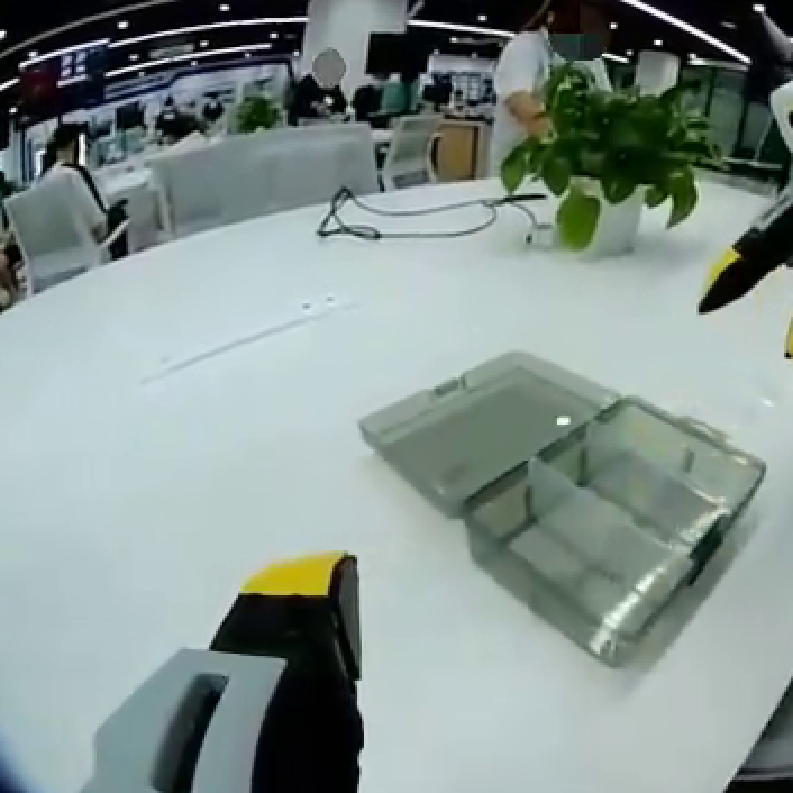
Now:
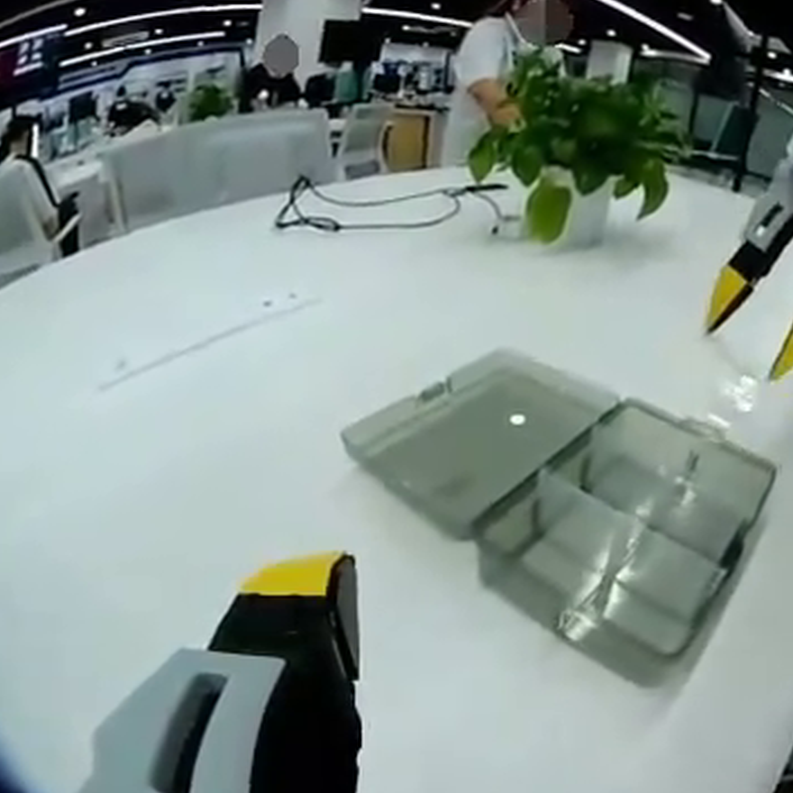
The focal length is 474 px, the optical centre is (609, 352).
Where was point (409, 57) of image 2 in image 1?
[459, 68]
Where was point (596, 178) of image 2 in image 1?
[625, 188]
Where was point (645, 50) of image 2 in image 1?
[693, 59]
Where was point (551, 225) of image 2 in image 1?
[581, 234]
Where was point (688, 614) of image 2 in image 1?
[661, 598]
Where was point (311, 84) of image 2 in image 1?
[358, 95]
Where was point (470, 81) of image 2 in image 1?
[507, 94]
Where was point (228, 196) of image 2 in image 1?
[274, 205]
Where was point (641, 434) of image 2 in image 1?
[640, 431]
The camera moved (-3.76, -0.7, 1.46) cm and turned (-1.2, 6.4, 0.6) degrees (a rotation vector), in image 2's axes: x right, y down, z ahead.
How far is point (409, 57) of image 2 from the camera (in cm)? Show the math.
In image 1: (459, 68)
Lens distortion: too large to triangulate
Depth ≈ 434.0 cm
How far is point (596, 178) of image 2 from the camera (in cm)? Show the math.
In image 1: (625, 188)
Lens distortion: too large to triangulate
Depth ≈ 68.9 cm
